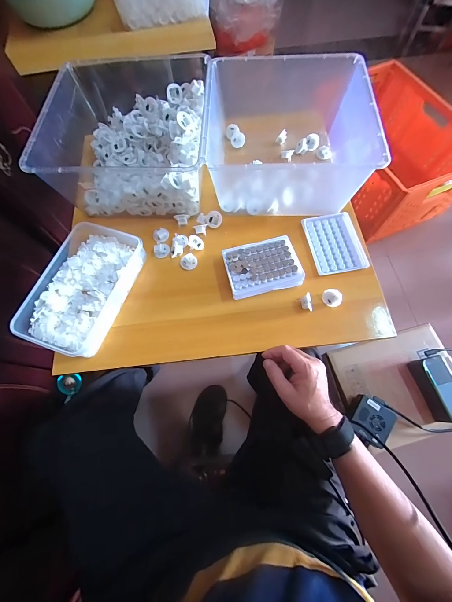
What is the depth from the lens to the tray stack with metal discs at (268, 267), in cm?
49.7
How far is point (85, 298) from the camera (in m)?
0.469
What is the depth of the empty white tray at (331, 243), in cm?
52.3
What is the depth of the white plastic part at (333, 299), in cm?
47.6
